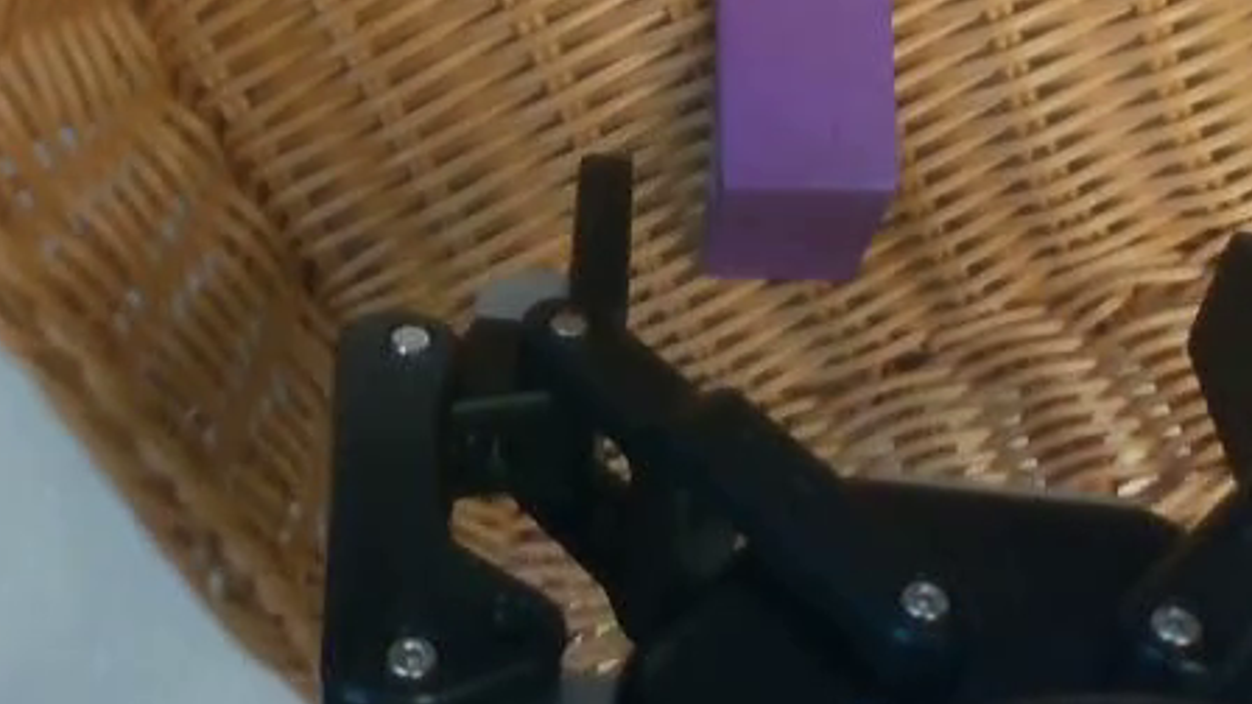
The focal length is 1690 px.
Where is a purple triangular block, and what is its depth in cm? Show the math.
Location: (803, 115)
Edge pixels: (713, 117), (895, 122)
Size in pixels = sqrt((895 - 713)^2 + (122 - 117)^2) = 182 px
Physical size ≈ 3.1 cm
Distance from the camera = focal length * physical size / size in pixels = 1690 * 3.1 / 182 = 28.8 cm
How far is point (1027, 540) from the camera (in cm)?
15.2
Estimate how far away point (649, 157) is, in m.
0.312
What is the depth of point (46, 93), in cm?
28.0
